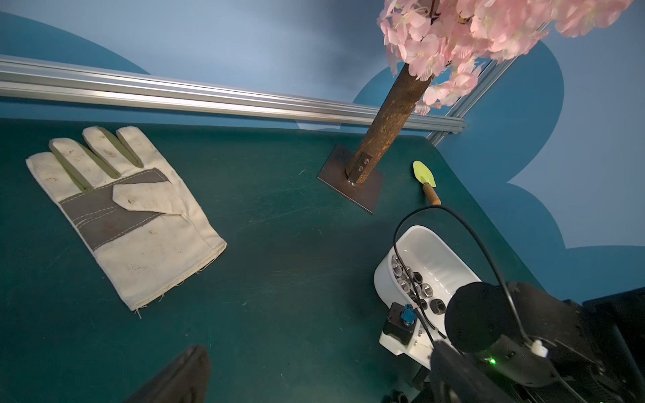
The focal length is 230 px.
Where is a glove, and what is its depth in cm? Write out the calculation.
Location: (126, 202)
Opposite edges: (86, 147), (181, 281)
Size in the image = √((181 − 86)² + (281 − 147)²) = 164 px
Actual size ≈ 22.3 cm
Depth = focal length × actual size ÷ size in the image = 230 × 22.3 ÷ 164 = 31.3 cm
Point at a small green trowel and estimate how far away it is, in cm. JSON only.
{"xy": [422, 172], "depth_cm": 60.9}
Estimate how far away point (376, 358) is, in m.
0.325
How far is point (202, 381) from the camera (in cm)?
9.0
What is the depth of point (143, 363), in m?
0.232
